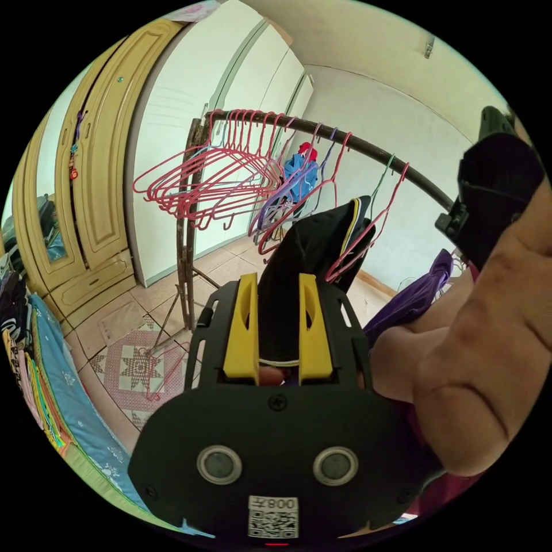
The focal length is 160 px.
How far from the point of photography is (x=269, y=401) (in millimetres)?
48

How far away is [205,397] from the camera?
46 mm

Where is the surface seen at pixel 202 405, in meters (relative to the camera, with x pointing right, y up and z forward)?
(-0.027, -0.044, 0.044)

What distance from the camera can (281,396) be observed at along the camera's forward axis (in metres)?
0.049

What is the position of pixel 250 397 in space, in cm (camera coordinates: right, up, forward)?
(-1.0, -4.1, 4.8)

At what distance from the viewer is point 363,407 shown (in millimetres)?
44

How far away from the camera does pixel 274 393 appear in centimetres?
5.0

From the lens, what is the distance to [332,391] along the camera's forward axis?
5.0 centimetres

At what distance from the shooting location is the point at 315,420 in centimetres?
4.2

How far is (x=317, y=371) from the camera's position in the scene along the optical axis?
2.47 inches

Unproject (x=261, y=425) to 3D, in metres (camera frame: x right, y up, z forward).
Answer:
(-0.005, -0.047, 0.041)

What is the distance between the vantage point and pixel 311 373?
0.063 meters
